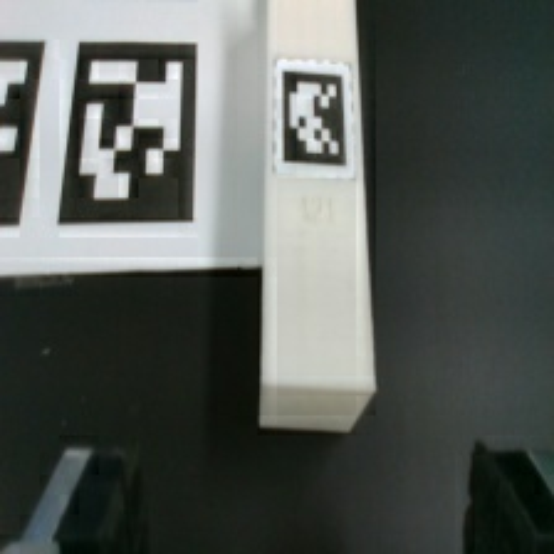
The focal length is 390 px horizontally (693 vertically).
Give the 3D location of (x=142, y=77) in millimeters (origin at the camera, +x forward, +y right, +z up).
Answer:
(159, -56, 44)

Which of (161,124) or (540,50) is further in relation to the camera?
(540,50)

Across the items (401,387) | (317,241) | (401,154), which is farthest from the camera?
(401,154)

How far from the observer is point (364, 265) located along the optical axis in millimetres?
114

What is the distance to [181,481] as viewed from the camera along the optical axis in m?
0.12

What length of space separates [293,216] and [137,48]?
89mm

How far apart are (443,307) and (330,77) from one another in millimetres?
64

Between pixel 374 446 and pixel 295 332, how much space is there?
0.140 feet

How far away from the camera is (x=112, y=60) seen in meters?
0.16

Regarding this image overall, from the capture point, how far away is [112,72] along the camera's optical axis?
15.9 centimetres

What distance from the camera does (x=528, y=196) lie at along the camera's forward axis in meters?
0.16

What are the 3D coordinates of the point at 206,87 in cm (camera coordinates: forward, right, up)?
(16.0, -3.0, 4.3)

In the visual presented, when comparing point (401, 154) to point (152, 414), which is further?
point (401, 154)

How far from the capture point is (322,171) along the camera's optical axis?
0.394ft

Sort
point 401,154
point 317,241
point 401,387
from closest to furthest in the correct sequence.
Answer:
point 317,241 → point 401,387 → point 401,154

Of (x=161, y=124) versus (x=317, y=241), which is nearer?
(x=317, y=241)

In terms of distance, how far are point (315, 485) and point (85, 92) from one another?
12.2cm

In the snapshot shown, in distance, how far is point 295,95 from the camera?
0.415 ft

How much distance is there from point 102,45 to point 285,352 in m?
0.11

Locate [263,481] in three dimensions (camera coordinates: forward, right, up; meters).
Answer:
(0.126, -0.006, -0.038)

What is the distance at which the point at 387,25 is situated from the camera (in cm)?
17.5

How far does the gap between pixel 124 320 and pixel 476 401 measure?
0.12 meters

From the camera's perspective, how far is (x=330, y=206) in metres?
0.12
